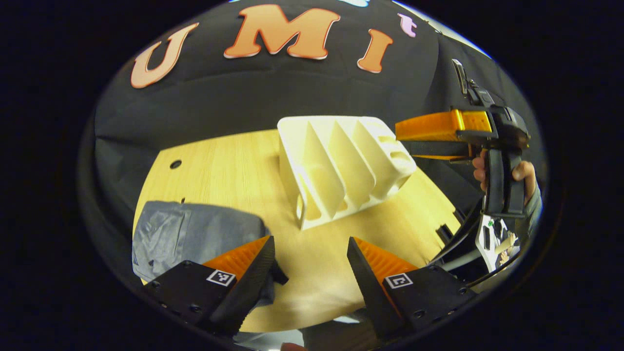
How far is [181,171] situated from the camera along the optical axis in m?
0.400

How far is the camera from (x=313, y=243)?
324 millimetres

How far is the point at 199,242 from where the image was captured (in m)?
0.259

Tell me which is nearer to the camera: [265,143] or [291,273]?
[291,273]

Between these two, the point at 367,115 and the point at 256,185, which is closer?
the point at 256,185

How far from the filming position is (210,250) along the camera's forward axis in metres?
0.255

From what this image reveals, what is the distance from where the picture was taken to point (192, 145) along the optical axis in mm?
507

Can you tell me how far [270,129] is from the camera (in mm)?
664

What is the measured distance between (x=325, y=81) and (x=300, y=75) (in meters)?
0.103

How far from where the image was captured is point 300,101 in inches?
23.20

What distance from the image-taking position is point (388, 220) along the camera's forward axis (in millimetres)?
402

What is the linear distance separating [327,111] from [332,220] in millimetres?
504

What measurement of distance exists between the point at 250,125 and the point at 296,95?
0.242 m

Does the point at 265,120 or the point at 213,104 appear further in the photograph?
the point at 265,120

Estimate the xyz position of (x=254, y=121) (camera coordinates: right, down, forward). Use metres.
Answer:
(-0.239, -0.273, 0.594)

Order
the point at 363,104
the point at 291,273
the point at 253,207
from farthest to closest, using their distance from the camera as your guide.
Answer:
the point at 363,104 > the point at 253,207 > the point at 291,273

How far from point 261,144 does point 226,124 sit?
7.60 inches

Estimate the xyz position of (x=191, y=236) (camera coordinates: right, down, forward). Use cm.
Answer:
(-28.0, 15.7, 26.2)

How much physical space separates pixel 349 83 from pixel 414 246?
68.2 cm

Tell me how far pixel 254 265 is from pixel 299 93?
66.4cm

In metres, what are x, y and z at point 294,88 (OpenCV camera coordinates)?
(-0.066, -0.415, 0.540)

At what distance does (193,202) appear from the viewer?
0.339m

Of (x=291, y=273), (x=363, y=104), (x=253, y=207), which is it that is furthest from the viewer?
(x=363, y=104)
